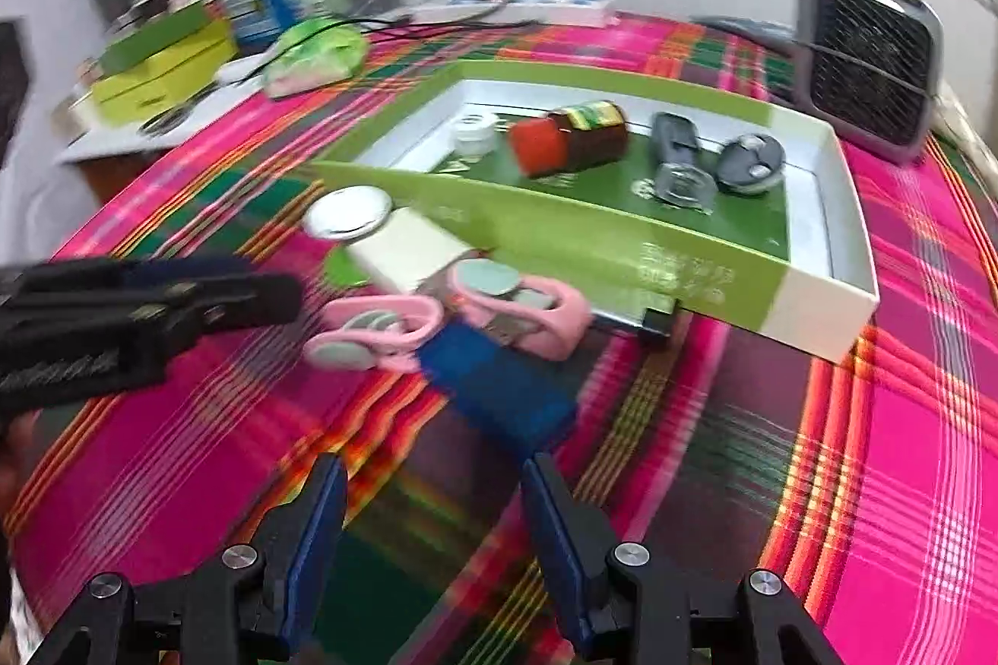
The green box tray located at x=806, y=310 appears at a camera distance of 12cm.
Along the camera's viewing axis, the blue block located at x=495, y=382 is 14cm out.
The distance between the camera and the red-capped bottle located at x=567, y=139 comes out to 20cm.
